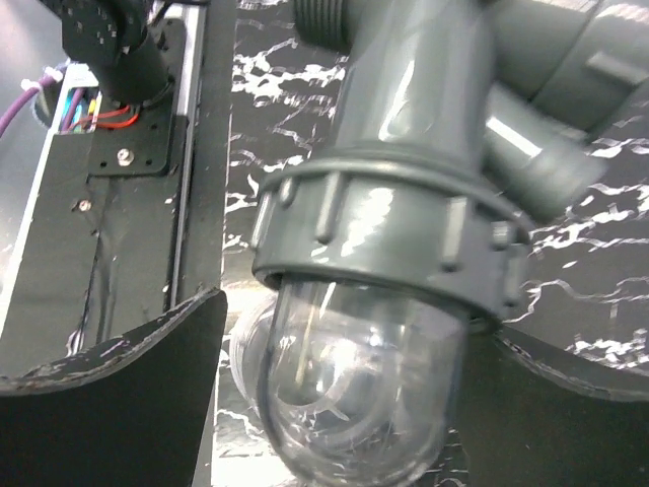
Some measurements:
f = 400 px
Quick one: the surface at column 411, row 329 nearer the lens than the surface at column 229, row 357? -> Yes.
Is the surface at column 316, row 367 out past 60 millimetres from the camera? -> Yes.
Hey, which is nearer the camera, the surface at column 157, row 164 or the surface at column 481, row 194? Reply in plain English. -> The surface at column 157, row 164 and the surface at column 481, row 194 differ in depth, and the closer of them is the surface at column 481, row 194.
Where along the depth axis is the surface at column 239, row 176, counting from the camera? A rough figure will do. Reply in plain English. -> The surface at column 239, row 176 is at a depth of 359 millimetres.
Are the camera and the surface at column 402, row 441 separated by more than 40 millimetres? -> Yes.
Please determine how far apart the surface at column 239, row 176 and the surface at column 157, row 164 are. A rough figure will do. Reply in plain English. -> The direct distance between the surface at column 239, row 176 and the surface at column 157, row 164 works out to 73 millimetres.
